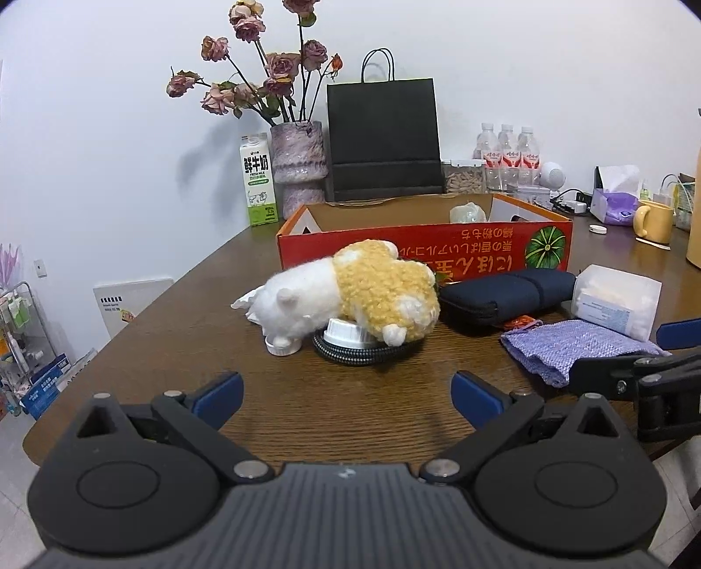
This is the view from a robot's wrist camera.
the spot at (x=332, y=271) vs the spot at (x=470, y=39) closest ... the spot at (x=332, y=271)
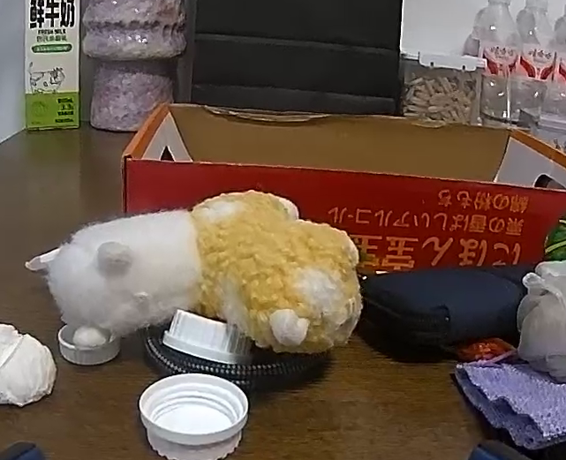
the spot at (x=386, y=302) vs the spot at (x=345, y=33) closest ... the spot at (x=386, y=302)
